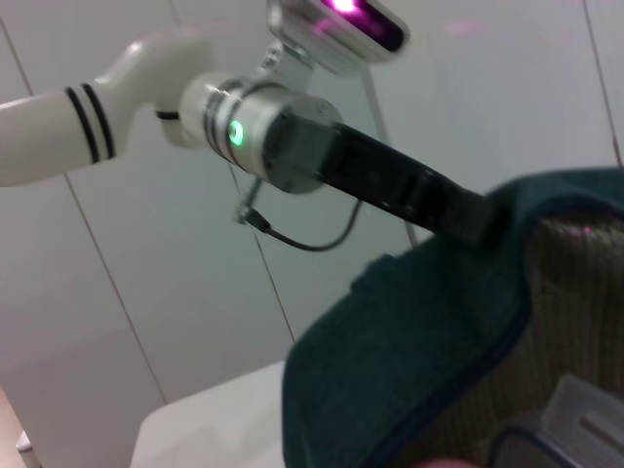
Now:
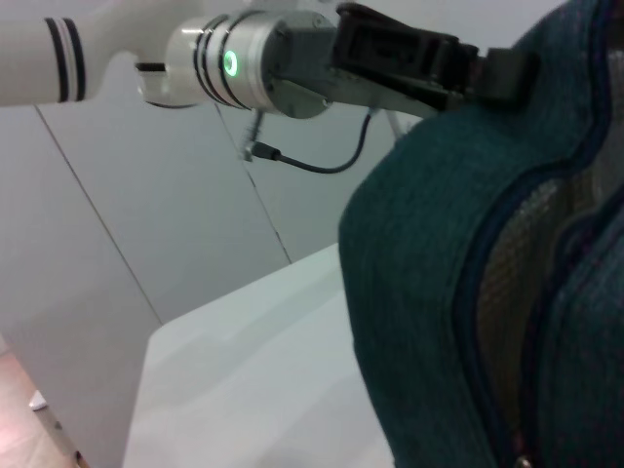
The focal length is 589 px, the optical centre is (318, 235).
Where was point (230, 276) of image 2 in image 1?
[229, 337]
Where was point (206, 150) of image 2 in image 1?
[218, 213]
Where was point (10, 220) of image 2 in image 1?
[20, 265]
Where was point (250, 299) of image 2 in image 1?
[244, 395]
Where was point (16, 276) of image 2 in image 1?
[18, 320]
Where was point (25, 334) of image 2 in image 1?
[20, 378]
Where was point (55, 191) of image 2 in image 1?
[67, 240]
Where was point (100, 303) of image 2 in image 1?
[98, 354]
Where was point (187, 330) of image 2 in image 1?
[180, 421]
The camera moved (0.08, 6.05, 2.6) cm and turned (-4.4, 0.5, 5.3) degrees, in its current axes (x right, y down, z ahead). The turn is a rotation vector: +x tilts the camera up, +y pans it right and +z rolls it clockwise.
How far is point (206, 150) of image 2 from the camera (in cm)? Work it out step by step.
In image 1: (218, 213)
Lens distortion: small
Corrected for the turn = (218, 213) rotated by (4.4, -0.5, -5.3) degrees = (208, 177)
Disparity in y = 177 - 150 = 27 px
Pixels from centre = 177 - 235 = -58 px
Depth = (focal length × move down - pixels from centre × move ahead) / disparity = (589 × 6.05 - (-58) × 2.6) / 27 = (3563.45 - (-150.8)) / 27 = 3714.25 / 27 = 137.6 cm
